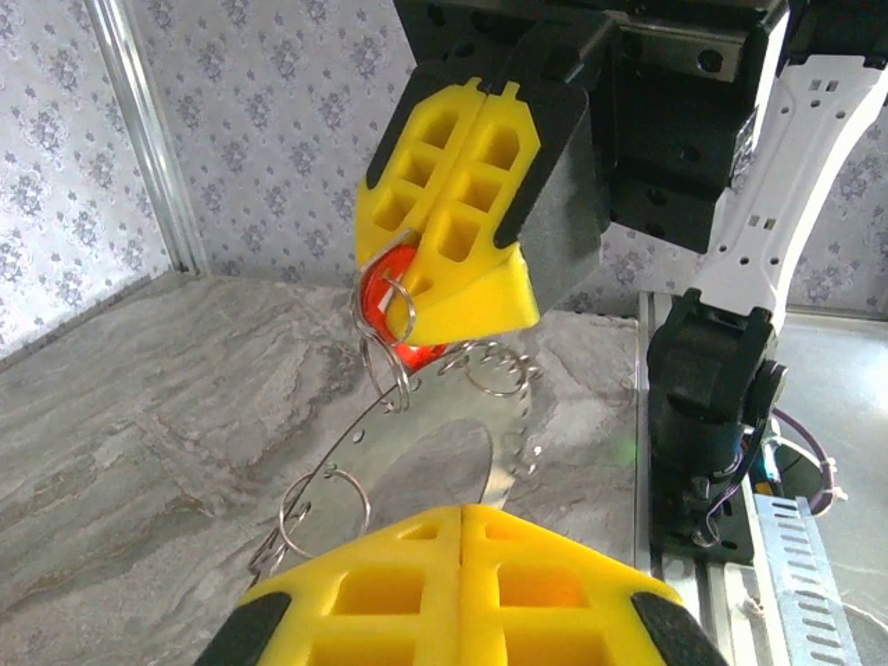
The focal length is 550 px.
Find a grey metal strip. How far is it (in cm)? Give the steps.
Location: (115, 31)
Edge pixels: (132, 141), (165, 131)
Span in pixels = sqrt((165 - 132)^2 + (141 - 131)^2) = 34 px
Physical span: about 5.0 cm
Depth = focal length * physical span / span in pixels = 550 * 5.0 / 34 = 80.9 cm
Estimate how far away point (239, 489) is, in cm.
46.0
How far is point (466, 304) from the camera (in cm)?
13.2
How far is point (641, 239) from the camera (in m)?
0.701
